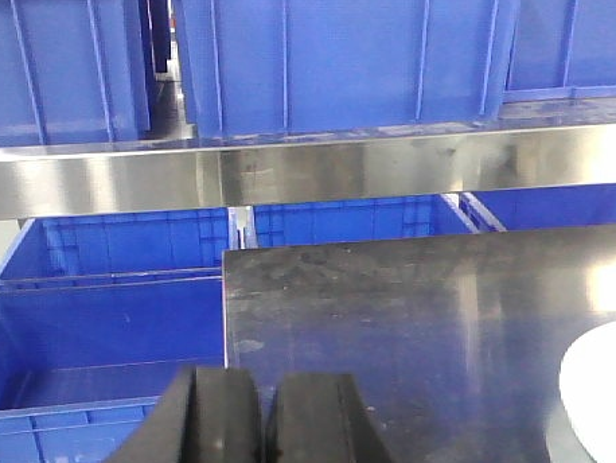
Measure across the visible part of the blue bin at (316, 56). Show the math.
Physical size: about 31.5 cm
Edge pixels: (180, 56), (509, 56)
Size in pixels = 509 - 180 = 329 px
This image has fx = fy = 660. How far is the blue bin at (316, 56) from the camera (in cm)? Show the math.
Distance from the camera = focal length * physical size / size in pixels = 660 * 31.5 / 329 = 63.2 cm
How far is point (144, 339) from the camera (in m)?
1.19
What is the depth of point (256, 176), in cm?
61.1
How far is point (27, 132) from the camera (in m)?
0.64
